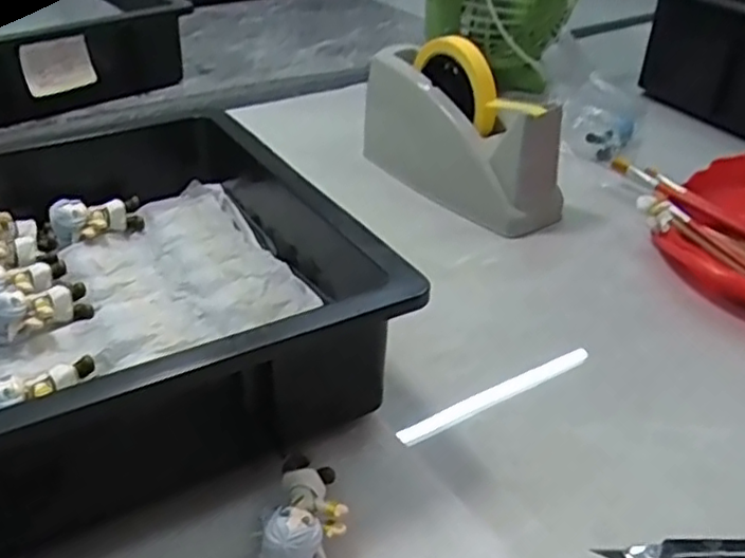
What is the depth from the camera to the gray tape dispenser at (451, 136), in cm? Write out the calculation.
Edge pixels: (369, 71), (563, 200)
Physical size across the line of sight: about 21.0 cm
Size in pixels = sqrt((563 - 369)^2 + (200 - 71)^2) = 233 px
Focal length: about 690 px
Distance = focal length * physical size / size in pixels = 690 * 21.0 / 233 = 62.2 cm
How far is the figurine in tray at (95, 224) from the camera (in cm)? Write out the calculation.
Edge pixels: (49, 226), (139, 206)
Physical size across the line of sight: about 6.7 cm
Size in pixels = sqrt((139 - 49)^2 + (226 - 206)^2) = 92 px
Distance = focal length * physical size / size in pixels = 690 * 6.7 / 92 = 50.2 cm
